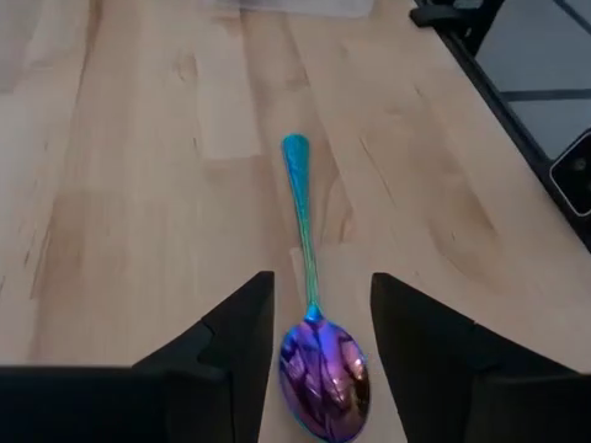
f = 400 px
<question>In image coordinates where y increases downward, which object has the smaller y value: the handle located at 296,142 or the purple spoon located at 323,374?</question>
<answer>the handle</answer>
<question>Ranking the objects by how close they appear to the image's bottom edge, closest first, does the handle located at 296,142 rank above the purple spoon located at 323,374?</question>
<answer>no</answer>
